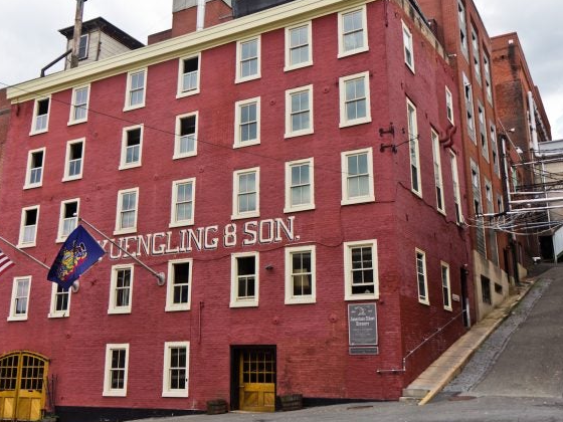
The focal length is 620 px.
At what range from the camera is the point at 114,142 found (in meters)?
26.9

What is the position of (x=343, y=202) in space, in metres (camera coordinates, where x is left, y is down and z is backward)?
(-2.08, -0.29, -20.71)

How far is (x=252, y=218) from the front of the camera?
22457 millimetres

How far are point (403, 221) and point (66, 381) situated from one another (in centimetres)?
1451

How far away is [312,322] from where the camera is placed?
66.2ft

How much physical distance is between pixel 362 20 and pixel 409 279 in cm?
949

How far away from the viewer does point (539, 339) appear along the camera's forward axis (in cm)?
2248

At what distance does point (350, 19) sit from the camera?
2270 cm

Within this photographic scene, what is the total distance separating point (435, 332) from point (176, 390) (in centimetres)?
948

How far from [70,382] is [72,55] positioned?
16791mm

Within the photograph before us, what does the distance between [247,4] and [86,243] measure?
43.5 feet

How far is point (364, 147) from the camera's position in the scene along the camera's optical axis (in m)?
21.1

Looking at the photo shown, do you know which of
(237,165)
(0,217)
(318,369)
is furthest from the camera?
(0,217)

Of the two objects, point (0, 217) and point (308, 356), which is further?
point (0, 217)

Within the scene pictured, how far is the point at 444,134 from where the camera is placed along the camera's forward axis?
2682 cm

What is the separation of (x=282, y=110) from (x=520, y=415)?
45.5ft

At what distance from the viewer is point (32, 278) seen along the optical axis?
27.0 metres

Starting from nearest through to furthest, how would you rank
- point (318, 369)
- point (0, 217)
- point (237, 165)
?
point (318, 369)
point (237, 165)
point (0, 217)

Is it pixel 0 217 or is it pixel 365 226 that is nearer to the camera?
pixel 365 226

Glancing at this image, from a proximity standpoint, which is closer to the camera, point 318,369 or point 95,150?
point 318,369

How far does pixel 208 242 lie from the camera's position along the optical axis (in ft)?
75.8

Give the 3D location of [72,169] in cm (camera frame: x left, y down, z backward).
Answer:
(924, -185, -2791)

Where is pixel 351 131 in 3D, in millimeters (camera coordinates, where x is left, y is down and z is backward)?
(-2432, -2779, -21438)
